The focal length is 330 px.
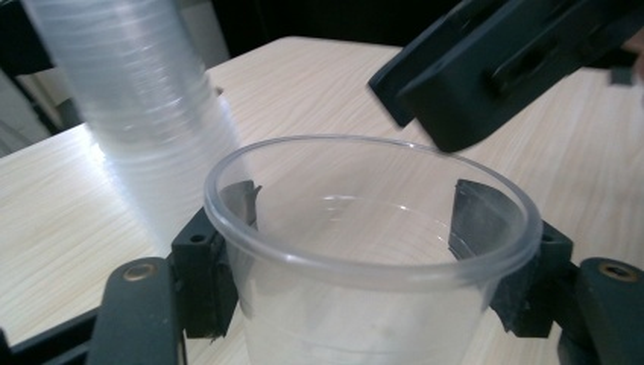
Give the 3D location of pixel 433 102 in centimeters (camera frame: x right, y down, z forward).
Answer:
(2.8, -2.0, 8.4)

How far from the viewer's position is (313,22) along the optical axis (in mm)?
1209

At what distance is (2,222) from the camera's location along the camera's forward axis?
27.6 centimetres

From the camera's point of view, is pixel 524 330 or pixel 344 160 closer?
pixel 524 330

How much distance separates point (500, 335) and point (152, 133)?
192 mm

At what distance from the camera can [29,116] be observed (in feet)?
3.73

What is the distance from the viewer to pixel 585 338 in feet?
0.21

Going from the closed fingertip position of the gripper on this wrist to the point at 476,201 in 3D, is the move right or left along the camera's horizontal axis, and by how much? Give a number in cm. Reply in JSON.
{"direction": "right", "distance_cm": 3.9}

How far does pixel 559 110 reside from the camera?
31.4 centimetres

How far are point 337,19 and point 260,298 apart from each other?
120.1 cm

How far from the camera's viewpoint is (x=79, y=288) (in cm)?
21.3

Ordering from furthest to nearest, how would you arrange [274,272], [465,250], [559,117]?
[559,117]
[465,250]
[274,272]

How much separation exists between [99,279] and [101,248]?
0.098ft

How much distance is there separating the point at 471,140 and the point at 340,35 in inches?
46.33

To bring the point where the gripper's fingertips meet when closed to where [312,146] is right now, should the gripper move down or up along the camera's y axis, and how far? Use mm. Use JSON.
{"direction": "up", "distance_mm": 22}

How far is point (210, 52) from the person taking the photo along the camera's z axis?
1.51 meters

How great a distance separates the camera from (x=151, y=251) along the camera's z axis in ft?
0.76

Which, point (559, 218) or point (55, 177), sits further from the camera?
point (55, 177)

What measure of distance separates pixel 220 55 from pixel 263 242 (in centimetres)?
167.0

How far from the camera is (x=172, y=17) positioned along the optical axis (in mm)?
147

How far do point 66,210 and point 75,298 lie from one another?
0.11 m

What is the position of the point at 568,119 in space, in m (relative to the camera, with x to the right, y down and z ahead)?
(0.226, -0.058, 0.300)

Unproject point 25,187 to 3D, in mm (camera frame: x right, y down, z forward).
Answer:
(-285, 5, 314)

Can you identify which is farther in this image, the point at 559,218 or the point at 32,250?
the point at 32,250

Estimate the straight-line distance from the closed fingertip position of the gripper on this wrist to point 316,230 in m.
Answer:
0.04

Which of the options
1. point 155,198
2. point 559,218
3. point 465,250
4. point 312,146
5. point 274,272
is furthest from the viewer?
point 559,218

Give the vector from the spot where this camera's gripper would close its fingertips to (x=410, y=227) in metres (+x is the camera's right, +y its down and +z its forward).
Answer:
(0.027, 0.011, 0.022)
